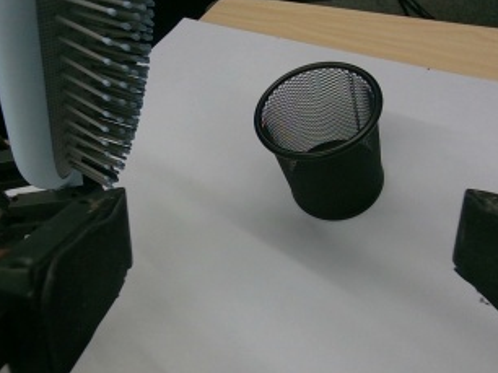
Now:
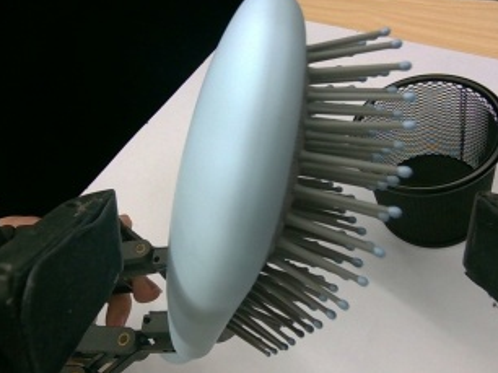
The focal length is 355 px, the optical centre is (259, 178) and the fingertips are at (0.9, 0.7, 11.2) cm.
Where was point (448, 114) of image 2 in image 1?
[343, 101]
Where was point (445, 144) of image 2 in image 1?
[346, 130]
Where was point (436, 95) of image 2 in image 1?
[331, 80]
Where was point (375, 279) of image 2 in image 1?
[277, 246]
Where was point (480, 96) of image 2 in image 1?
[362, 79]
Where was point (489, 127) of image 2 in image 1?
[369, 105]
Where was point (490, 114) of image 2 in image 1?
[369, 93]
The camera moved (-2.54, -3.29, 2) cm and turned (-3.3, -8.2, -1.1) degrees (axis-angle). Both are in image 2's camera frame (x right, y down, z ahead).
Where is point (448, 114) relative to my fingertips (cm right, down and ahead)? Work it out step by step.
Same point in image 1: (343, 101)
Lens distortion: small
Without the rotation = (343, 101) rotated by (3.3, 8.2, 1.1) degrees = (402, 77)
Parallax in x = 402 - 448 = -46 px
Pixels from centre = 402 - 259 = 143 px
Depth = (focal length * move right - pixels from centre * move ahead) / parallax = (355 * (-2.54) - 143 * 2) / (-46) = (-901.7 - 286) / (-46) = -1187.7 / (-46) = 25.8 cm
Right of the camera = (x - centre x) * depth / focal length = (448 - 259) * 25.8 / 355 = 13.7 cm
Down from the camera = (y - centre y) * depth / focal length = (114 - 178) * 25.8 / 355 = -4.7 cm
From the fingertips = (right, down, depth) - fingertips = (13.7, -4.7, 25.8) - (0.9, 0.7, 11.2) = (12.8, -5.4, 14.6) cm
Would closing now pinch that exact spot? no
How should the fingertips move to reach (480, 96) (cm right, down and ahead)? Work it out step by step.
Same point in image 1: (362, 79)
Lens distortion: small
Without the rotation = (362, 79) rotated by (3.3, 8.2, 1.1) degrees = (425, 53)
Parallax in x = 425 - 480 = -55 px
Pixels from centre = 425 - 259 = 166 px
Depth = (focal length * move right - pixels from centre * move ahead) / parallax = (355 * (-2.54) - 166 * 2) / (-55) = (-901.7 - 332) / (-55) = -1233.7 / (-55) = 22.4 cm
Right of the camera ~ 14.1 cm
Down from the camera ~ -5.2 cm
From the fingertips = (right, down, depth) - fingertips = (14.1, -5.2, 22.4) - (0.9, 0.7, 11.2) = (13.2, -5.9, 11.2) cm
Would closing now pinch that exact spot? no
